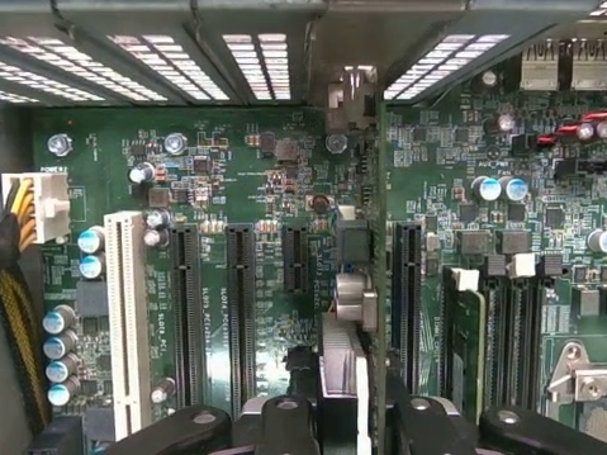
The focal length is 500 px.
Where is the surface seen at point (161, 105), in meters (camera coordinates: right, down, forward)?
(-0.051, -0.044, 0.179)

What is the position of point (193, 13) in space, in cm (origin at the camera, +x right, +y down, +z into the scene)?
(-1.7, -3.3, 7.7)

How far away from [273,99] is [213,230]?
0.05 meters

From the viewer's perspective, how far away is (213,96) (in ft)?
0.52

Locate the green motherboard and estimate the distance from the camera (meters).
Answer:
[255, 183], 0.184 meters

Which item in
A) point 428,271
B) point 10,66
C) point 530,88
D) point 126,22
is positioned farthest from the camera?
point 428,271

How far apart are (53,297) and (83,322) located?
0.047ft

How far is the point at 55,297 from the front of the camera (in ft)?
0.61

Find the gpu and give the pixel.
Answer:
(359,292)

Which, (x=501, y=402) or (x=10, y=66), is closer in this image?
(x=10, y=66)

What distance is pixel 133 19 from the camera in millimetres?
79

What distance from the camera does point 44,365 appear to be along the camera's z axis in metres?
0.19

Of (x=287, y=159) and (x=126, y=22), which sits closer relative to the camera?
(x=126, y=22)

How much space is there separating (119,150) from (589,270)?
0.600 ft

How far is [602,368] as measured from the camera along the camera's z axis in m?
0.19

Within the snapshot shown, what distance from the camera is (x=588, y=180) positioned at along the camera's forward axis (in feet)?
0.61

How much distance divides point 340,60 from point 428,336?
0.400 ft

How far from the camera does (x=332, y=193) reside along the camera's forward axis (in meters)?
0.18

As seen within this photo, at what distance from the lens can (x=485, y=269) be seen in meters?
0.17
